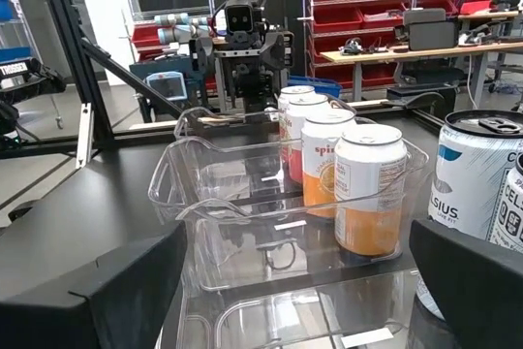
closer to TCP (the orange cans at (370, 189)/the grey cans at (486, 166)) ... The grey cans.
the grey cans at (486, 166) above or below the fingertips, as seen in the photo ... Above.
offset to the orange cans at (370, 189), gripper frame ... 79 mm to the right, then 53 mm down, then 161 mm forward.
